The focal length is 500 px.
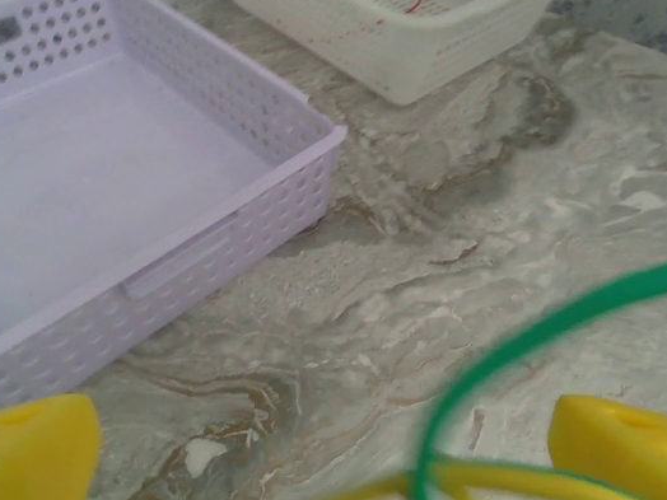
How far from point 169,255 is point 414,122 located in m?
0.27

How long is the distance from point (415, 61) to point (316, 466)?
301mm

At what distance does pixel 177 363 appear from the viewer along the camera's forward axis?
11.64 inches

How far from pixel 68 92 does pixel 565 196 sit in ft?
1.47

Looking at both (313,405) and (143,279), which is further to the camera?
(313,405)

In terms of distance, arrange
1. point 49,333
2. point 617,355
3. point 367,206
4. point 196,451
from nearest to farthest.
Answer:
point 49,333
point 196,451
point 617,355
point 367,206

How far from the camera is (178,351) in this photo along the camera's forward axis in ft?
0.98

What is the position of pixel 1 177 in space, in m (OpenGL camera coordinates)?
(-0.264, 0.058, -0.383)

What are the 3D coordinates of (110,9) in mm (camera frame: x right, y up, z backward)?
(-215, 232, -464)

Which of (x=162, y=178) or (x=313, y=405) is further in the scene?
(x=162, y=178)

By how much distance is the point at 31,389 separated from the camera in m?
0.25

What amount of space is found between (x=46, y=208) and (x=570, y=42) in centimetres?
53.2

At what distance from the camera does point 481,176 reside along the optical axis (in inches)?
15.81

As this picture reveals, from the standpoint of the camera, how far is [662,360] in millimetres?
305

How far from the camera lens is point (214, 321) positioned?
314 millimetres

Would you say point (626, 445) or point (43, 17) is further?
point (43, 17)

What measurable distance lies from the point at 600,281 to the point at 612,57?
0.984 ft

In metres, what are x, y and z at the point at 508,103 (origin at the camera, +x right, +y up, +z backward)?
(0.162, 0.136, -0.463)

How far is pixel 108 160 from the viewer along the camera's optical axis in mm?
399

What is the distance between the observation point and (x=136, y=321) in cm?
28.1

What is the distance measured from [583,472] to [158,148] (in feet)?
1.29

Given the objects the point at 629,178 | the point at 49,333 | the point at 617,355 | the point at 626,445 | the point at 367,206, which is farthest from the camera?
the point at 629,178

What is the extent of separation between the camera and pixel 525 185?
0.40m
